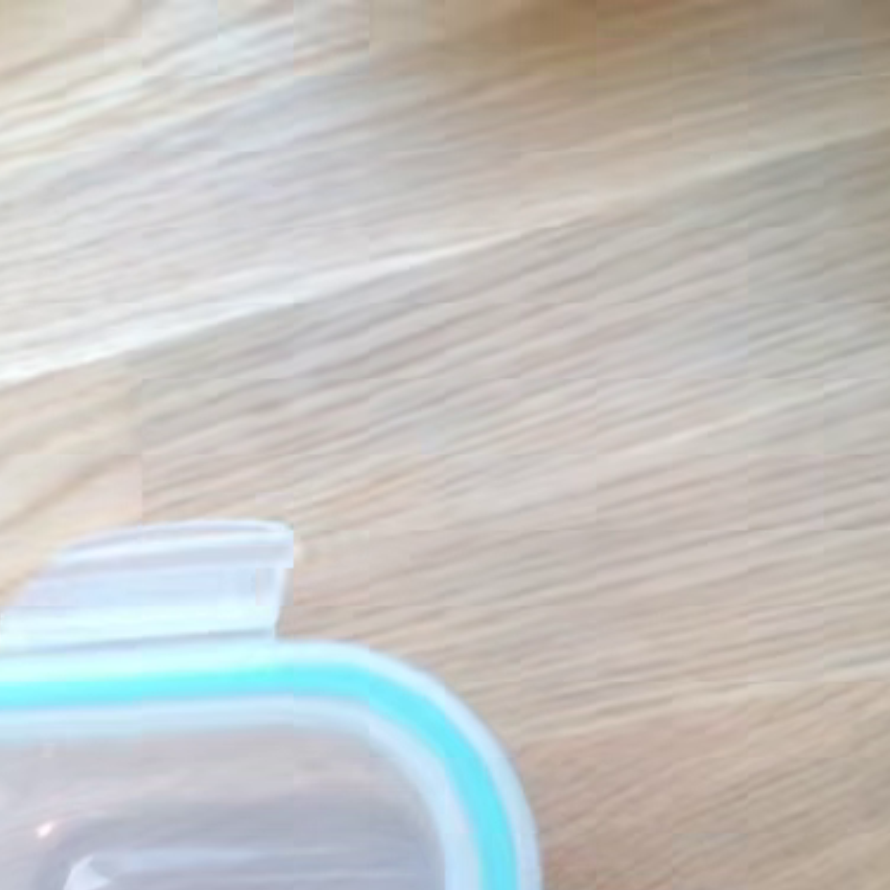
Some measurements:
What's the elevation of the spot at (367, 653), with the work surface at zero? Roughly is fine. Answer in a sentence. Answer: The spot at (367, 653) is 0 mm above the work surface.
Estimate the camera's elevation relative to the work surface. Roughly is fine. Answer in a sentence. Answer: The camera is 260 mm above the work surface.
